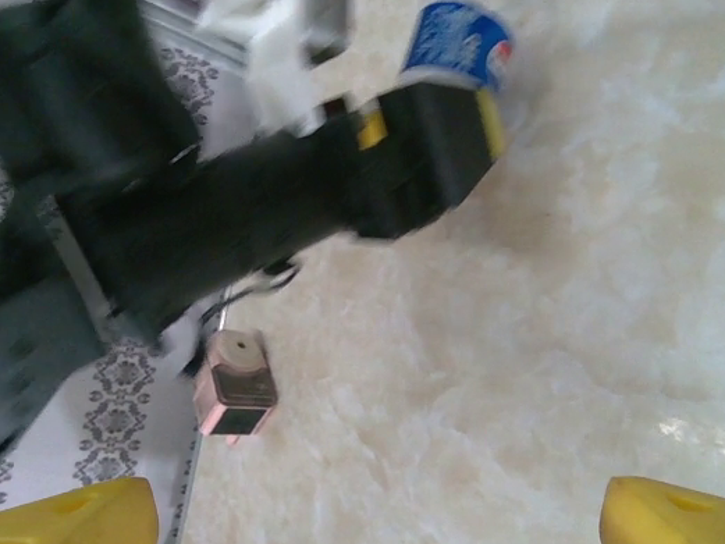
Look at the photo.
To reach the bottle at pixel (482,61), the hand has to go right.
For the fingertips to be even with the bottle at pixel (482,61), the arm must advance 249 millimeters.
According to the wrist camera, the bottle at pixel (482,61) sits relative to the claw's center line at 59 millimeters up.
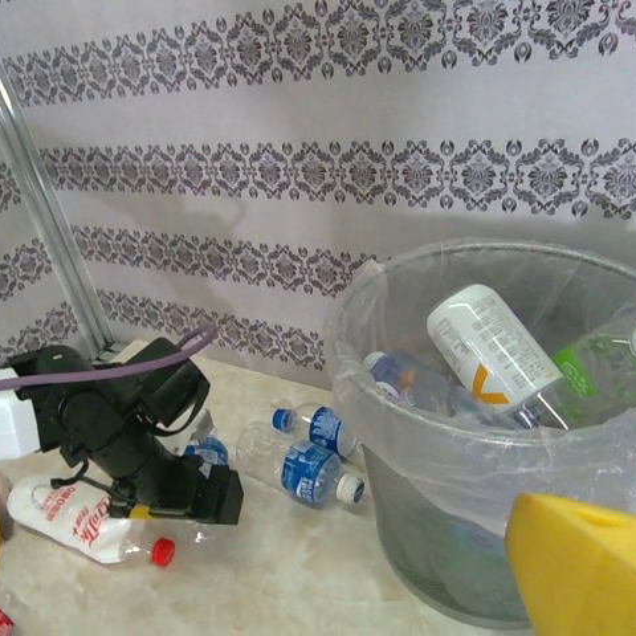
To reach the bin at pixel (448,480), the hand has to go right.
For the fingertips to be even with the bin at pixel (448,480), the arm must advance 195 millimeters.
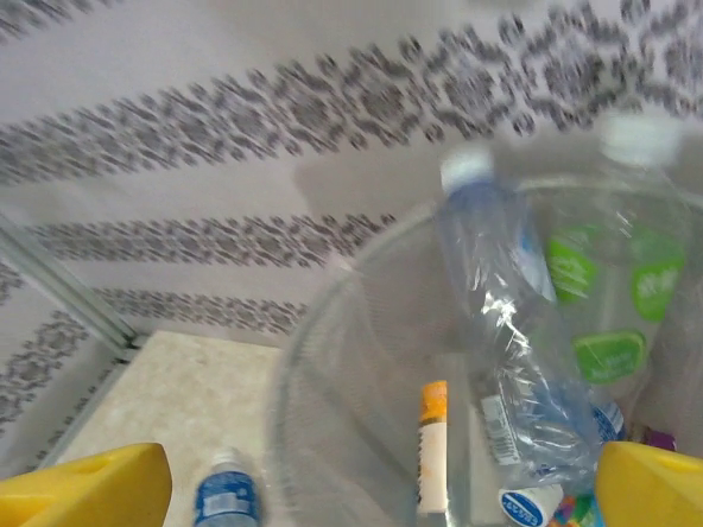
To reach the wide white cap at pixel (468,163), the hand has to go right.
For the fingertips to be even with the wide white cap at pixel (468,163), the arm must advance 210 millimeters.
